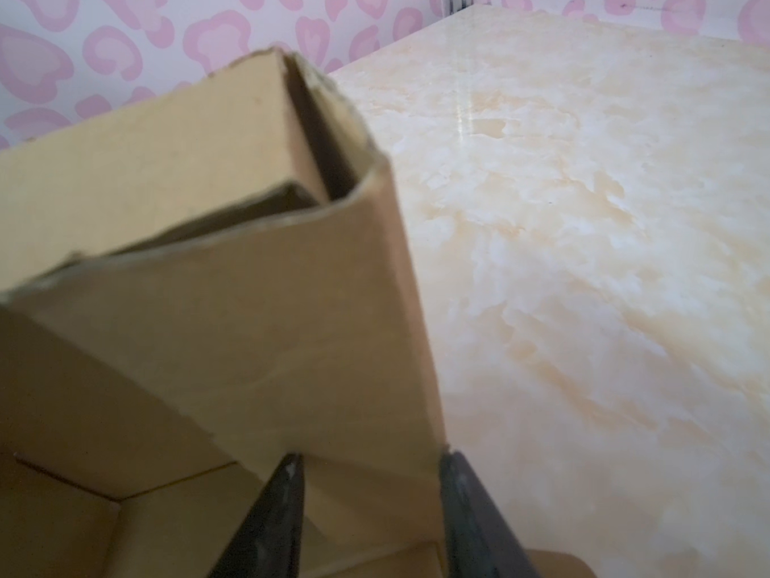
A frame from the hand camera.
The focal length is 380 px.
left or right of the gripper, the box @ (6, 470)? Left
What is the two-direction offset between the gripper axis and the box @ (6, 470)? Left by 13.1 cm and down by 3.7 cm
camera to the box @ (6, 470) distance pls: Approx. 13.7 cm
